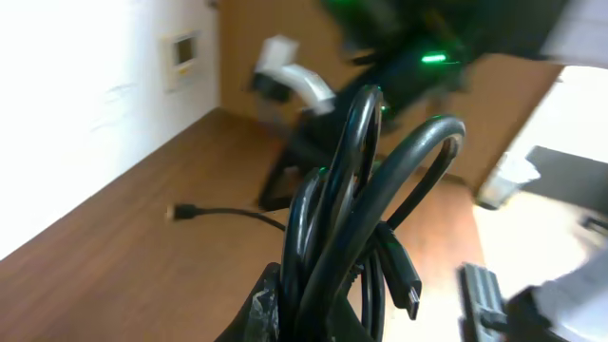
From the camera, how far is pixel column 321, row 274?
Pixel column 321, row 274 sits about 0.07 metres away.

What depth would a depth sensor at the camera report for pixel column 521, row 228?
2.09 metres or so.

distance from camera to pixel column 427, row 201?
Its depth is about 0.77 metres.

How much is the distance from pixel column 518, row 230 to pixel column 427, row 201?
About 1.77 metres, straight-line.

